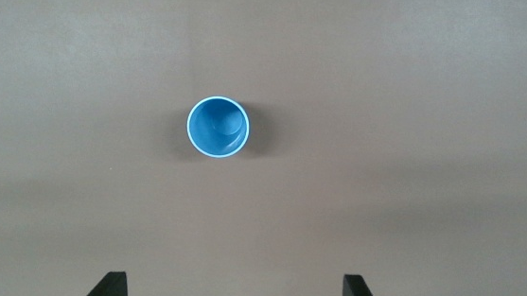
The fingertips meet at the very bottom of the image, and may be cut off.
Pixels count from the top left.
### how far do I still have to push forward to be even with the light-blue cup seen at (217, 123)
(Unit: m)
around 0.407 m

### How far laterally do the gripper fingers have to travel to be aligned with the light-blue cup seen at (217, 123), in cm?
5.5 cm to the left

